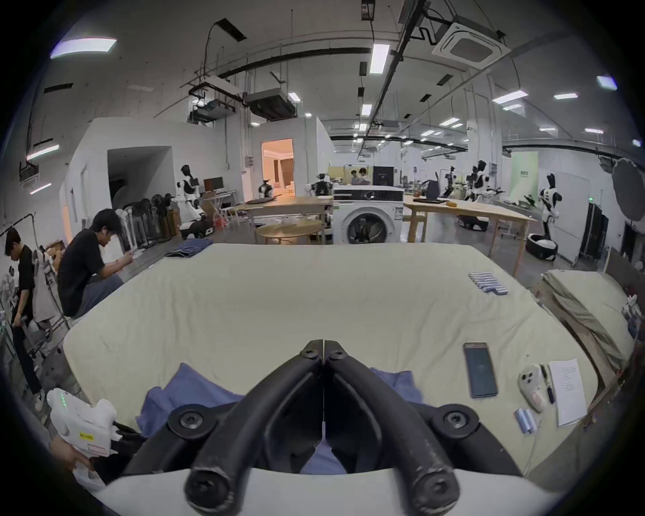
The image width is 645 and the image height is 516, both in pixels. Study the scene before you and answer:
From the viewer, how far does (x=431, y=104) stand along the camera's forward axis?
5.197m

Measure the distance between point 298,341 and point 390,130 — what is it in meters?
8.633

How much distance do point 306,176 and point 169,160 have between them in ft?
13.994

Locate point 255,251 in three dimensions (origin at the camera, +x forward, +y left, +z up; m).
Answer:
(1.043, 0.383, 0.037)

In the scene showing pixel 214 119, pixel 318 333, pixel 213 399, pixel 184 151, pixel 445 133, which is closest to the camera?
pixel 213 399

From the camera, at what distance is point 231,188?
5555mm

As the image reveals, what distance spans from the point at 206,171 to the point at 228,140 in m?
1.382

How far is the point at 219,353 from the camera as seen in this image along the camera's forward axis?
413 mm

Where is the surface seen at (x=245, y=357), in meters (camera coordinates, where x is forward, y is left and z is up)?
(0.413, 0.194, -0.248)

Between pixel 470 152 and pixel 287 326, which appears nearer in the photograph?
pixel 287 326

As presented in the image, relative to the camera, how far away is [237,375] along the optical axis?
1.187ft

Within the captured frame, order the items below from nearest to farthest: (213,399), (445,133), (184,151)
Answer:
1. (213,399)
2. (184,151)
3. (445,133)

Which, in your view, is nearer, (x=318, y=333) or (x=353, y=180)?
(x=318, y=333)

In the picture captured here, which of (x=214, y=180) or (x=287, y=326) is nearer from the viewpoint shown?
(x=287, y=326)

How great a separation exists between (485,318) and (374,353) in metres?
0.399

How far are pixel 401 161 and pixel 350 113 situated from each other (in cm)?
293.2

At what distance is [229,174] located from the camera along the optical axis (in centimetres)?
541.1

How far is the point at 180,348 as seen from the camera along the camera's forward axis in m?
0.403

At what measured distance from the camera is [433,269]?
0.761 metres

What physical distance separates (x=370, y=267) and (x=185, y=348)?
29.64 inches

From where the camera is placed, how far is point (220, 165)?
203.08 inches

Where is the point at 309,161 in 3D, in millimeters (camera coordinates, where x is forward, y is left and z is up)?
(5765, 413, 3170)

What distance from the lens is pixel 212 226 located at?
360.3 cm
